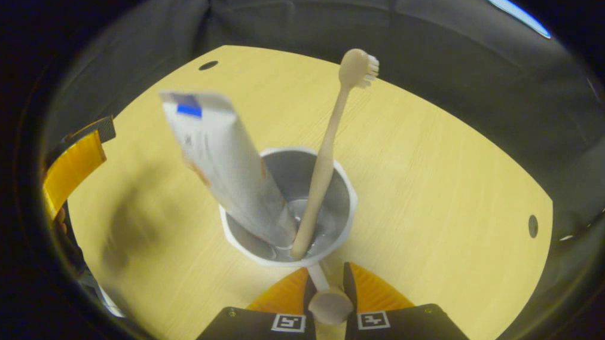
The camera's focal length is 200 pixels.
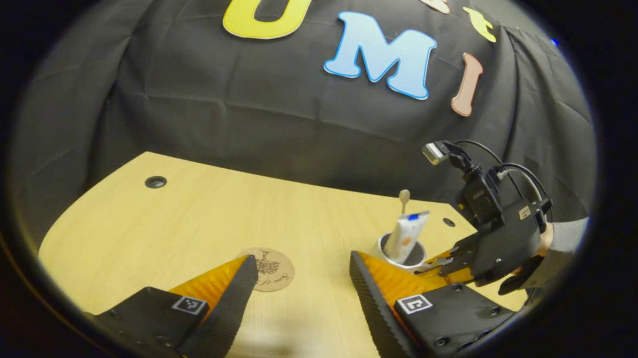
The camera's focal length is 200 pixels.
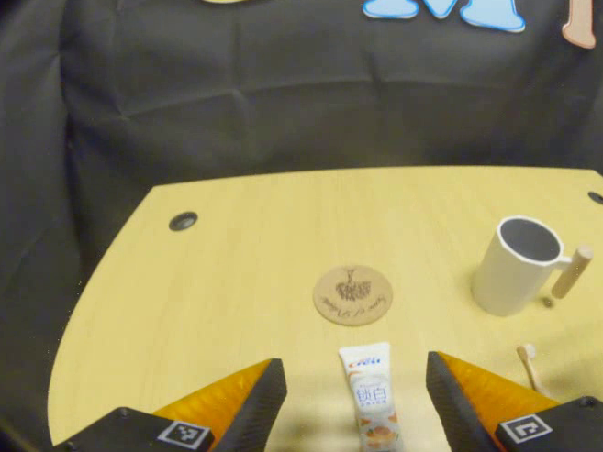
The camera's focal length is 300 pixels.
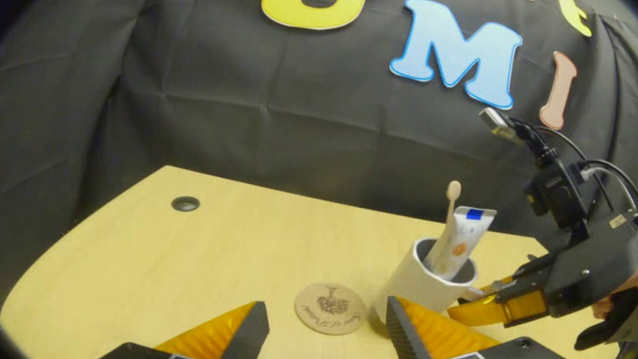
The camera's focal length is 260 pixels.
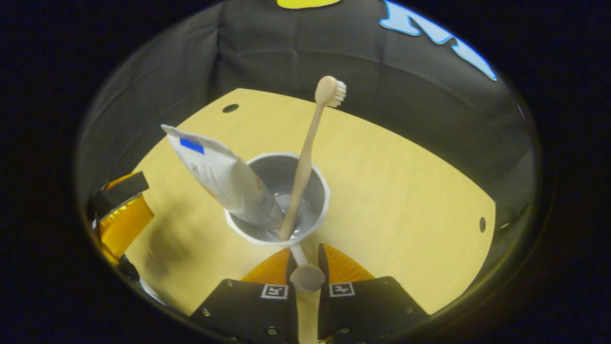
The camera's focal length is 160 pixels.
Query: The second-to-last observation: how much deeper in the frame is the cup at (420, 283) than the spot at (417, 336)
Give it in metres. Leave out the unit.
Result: 0.144
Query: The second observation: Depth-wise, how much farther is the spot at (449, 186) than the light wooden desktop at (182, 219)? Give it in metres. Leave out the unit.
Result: 0.563
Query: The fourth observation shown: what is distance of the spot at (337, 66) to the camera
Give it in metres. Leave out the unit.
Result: 0.677
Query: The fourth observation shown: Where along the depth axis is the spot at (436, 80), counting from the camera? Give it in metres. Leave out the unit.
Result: 0.663
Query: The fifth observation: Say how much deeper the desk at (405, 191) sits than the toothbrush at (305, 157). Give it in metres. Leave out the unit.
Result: 0.136
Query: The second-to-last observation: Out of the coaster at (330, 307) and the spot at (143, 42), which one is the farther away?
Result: spot at (143, 42)
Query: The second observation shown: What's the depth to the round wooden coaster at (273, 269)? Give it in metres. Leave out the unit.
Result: 0.300
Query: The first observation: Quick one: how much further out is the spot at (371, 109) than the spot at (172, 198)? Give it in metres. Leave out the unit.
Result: 0.066
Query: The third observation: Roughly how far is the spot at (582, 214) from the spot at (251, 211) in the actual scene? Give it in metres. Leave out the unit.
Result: 0.676
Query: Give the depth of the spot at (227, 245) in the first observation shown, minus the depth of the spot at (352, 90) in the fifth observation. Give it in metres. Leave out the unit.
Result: -0.225
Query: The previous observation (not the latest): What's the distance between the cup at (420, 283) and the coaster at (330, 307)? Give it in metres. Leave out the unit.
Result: 0.151
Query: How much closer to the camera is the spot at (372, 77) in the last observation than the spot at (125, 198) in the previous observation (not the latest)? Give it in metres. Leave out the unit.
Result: 0.097
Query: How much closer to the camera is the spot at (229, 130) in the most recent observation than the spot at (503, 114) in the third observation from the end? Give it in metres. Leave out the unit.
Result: 0.283
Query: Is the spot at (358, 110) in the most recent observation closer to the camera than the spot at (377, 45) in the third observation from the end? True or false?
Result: true
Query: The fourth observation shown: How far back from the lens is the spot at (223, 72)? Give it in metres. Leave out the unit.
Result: 0.680
